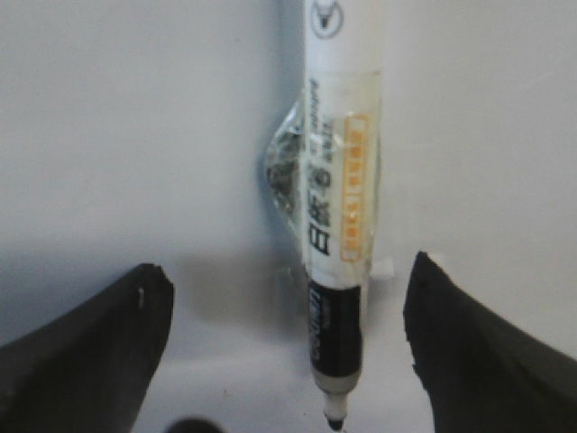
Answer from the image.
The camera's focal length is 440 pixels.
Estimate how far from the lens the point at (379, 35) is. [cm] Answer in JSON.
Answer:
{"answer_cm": 9.3}
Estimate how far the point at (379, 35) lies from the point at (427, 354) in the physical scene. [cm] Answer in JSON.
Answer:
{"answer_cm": 7.2}
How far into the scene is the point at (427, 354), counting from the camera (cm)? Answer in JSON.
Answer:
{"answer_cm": 10.2}
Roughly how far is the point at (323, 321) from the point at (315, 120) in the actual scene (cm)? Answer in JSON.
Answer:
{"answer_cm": 5.2}
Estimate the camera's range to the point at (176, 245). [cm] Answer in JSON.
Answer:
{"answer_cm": 13.0}
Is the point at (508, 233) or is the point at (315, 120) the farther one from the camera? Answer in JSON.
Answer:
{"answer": "point at (508, 233)"}
